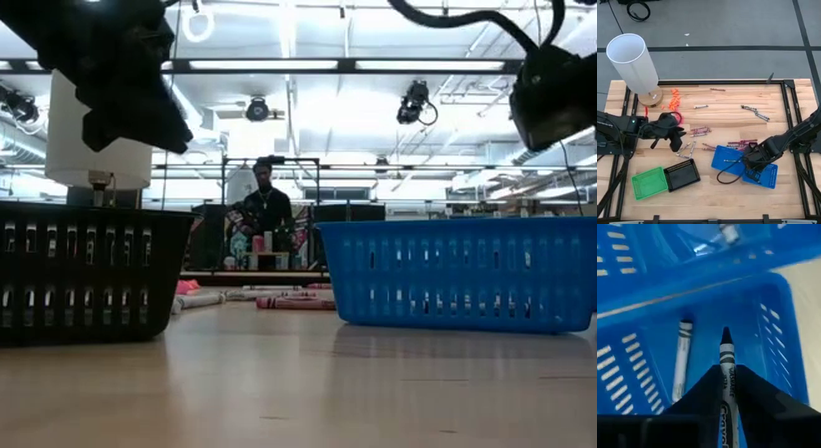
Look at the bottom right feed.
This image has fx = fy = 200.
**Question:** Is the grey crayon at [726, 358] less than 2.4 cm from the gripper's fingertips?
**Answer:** yep

